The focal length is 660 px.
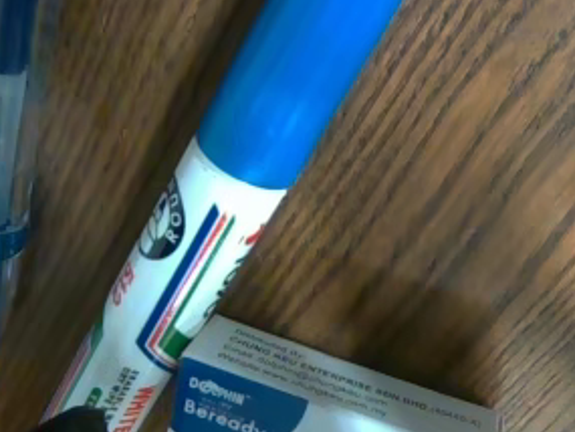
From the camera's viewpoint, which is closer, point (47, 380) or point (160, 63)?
point (160, 63)

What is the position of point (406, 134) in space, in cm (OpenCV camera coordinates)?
(1.8, -1.2, 9.5)

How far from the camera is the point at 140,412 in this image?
0.383 feet

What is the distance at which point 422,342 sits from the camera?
10.9cm

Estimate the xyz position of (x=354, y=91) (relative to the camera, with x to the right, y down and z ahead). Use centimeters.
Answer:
(1.0, -1.8, 9.5)

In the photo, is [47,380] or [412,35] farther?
[47,380]

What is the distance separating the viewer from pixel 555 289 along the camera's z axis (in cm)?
9.7

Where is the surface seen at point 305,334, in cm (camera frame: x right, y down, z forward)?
(0.4, 2.0, 11.5)

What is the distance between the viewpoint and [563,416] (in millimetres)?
106

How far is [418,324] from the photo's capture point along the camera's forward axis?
0.107m

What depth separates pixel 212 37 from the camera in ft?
0.324

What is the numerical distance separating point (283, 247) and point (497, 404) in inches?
1.80

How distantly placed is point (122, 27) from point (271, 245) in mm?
40

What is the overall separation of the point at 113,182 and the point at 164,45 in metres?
0.025

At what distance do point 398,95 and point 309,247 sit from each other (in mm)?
29

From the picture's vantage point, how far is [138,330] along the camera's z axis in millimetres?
106

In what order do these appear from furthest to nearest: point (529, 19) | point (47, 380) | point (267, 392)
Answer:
point (47, 380) > point (267, 392) > point (529, 19)

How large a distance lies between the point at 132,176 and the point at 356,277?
0.040 m

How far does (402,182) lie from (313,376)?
34 millimetres

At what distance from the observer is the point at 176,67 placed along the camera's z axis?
102 mm

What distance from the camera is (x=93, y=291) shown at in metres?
0.125

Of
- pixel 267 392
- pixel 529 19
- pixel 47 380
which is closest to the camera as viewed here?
pixel 529 19
